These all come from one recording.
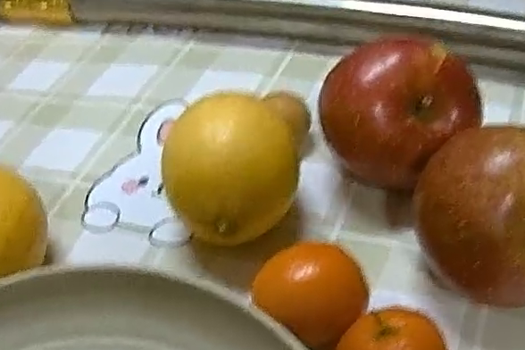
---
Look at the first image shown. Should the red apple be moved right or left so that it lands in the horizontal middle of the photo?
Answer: Left.
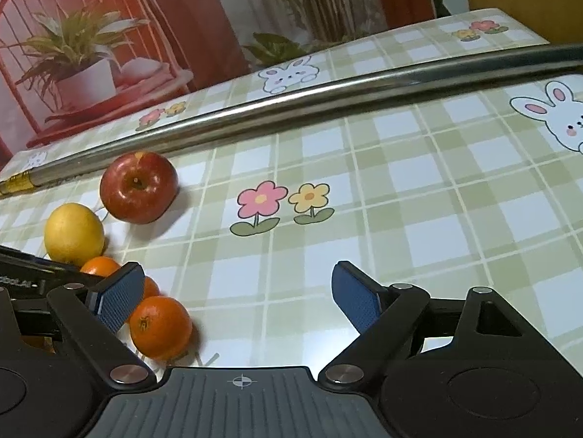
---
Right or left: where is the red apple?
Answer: Left.
